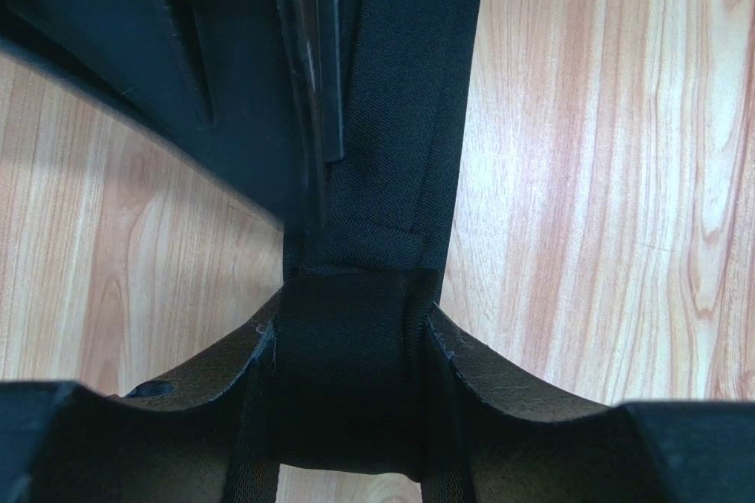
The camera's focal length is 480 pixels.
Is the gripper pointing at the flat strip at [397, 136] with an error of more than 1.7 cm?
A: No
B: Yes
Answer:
B
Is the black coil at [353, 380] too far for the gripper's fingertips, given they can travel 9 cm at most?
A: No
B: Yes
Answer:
A
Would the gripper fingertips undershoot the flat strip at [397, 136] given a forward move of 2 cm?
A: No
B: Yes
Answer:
B
